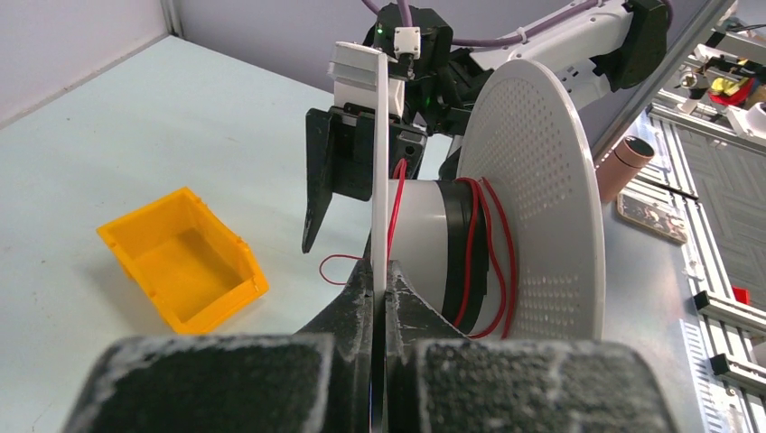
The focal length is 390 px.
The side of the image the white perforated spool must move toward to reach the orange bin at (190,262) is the left.
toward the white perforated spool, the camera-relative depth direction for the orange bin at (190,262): closer
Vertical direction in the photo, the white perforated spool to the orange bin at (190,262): down.
